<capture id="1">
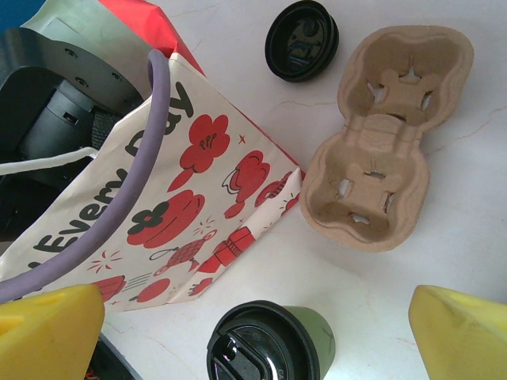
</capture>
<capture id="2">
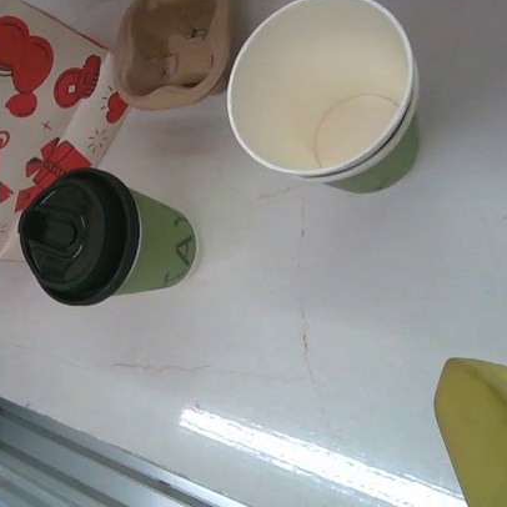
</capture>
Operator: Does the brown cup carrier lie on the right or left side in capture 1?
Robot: right
